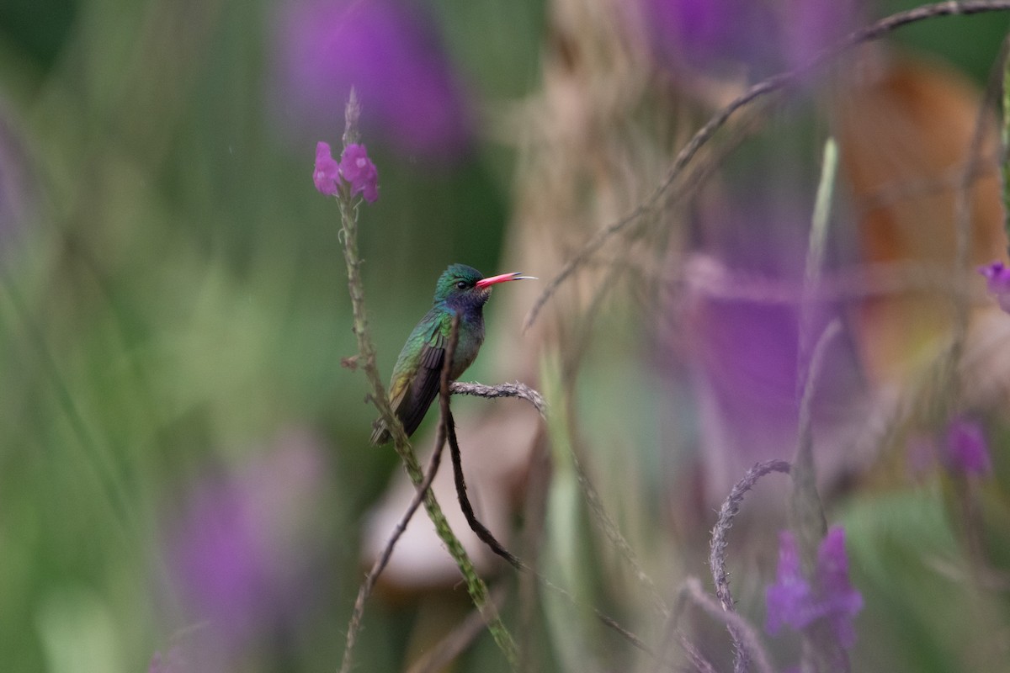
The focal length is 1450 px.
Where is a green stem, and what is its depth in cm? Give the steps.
Position in the image: (402, 437)
Edge pixels: (337, 198), (511, 663)
Span in the image = √((511 − 337)² + (663 − 198)²) = 496 px
True span ≈ 15.8 cm
Depth = focal length × true span ÷ span in the image = 1450 × 15.8 ÷ 496 = 46.2 cm
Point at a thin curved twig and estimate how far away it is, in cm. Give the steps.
Position in the image: (465, 500)
Edge pixels: (445, 405), (516, 568)
Span in the image = √((516 − 445)² + (568 − 405)²) = 178 px
True span ≈ 6.0 cm
Depth = focal length × true span ÷ span in the image = 1450 × 6.0 ÷ 178 = 48.9 cm
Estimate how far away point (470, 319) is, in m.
0.548
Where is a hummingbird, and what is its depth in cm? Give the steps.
Position in the image: (434, 343)
Edge pixels: (378, 444), (481, 274)
Span in the image = √((481 − 378)² + (444 − 274)²) = 199 px
True span ≈ 7.4 cm
Depth = focal length × true span ÷ span in the image = 1450 × 7.4 ÷ 199 = 53.9 cm
